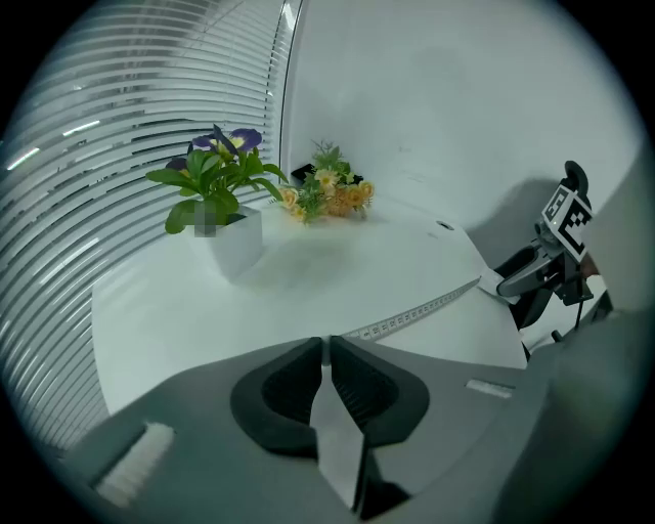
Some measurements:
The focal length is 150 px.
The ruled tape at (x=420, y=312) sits 15.4 cm from the camera.
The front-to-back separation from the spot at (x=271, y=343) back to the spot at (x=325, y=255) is 10.5 cm.
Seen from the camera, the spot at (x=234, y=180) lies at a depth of 11.8 cm.
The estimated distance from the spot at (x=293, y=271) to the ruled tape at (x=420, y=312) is 15.4 cm.
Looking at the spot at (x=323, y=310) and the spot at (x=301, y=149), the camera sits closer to the spot at (x=323, y=310).
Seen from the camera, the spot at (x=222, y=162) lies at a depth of 9.1 cm.
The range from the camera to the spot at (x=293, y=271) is 18.2 cm.
